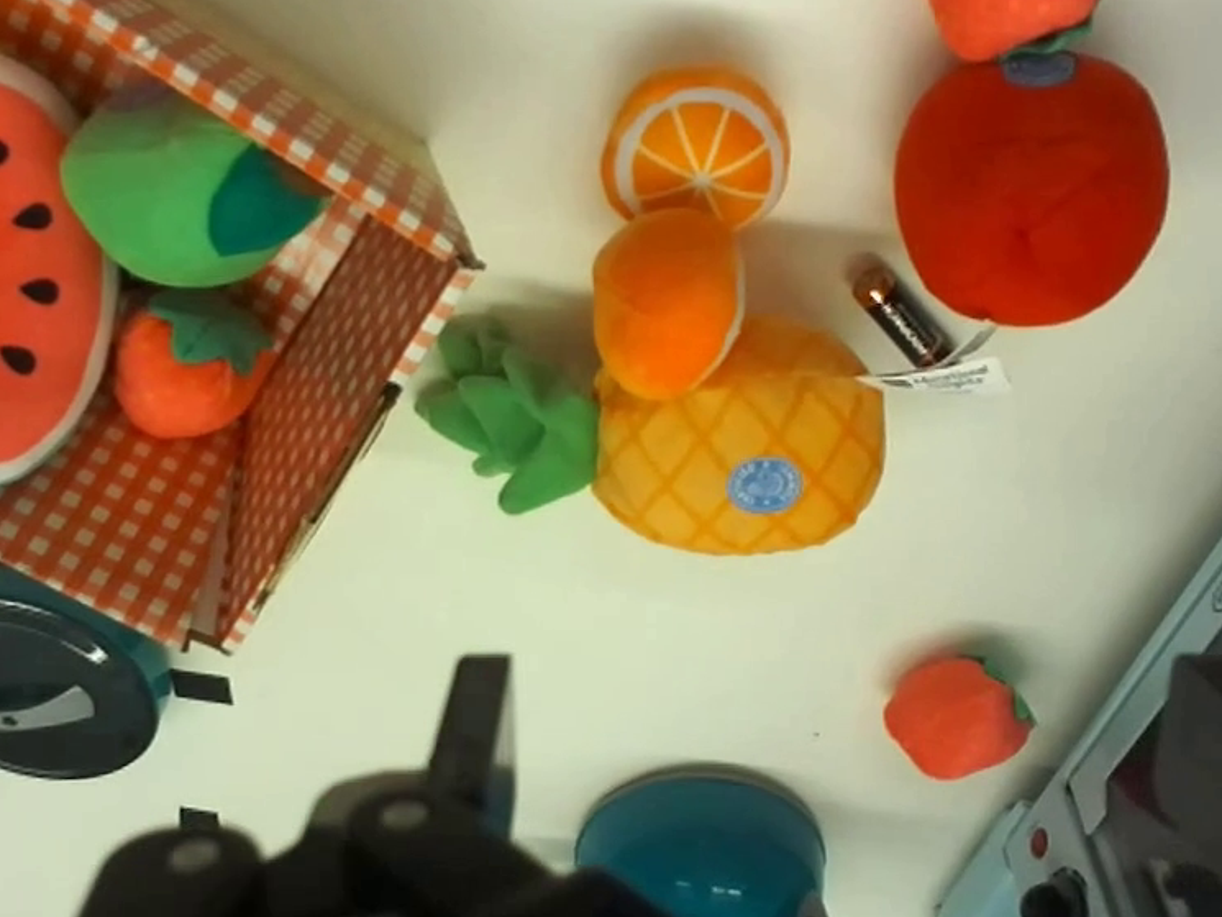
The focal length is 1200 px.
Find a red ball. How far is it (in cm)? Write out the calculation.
Pixel: (1034, 153)
Endpoints: (1018, 63), (1049, 323)
Apparent size = √((1049 - 1018)² + (323 - 63)²) = 262 px
True size ≈ 8.1 cm
Distance = focal length · true size / apparent size = 1200 · 8.1 / 262 = 37.1 cm
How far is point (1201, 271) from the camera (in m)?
0.42
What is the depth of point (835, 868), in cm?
62.3
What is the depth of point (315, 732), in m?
0.58
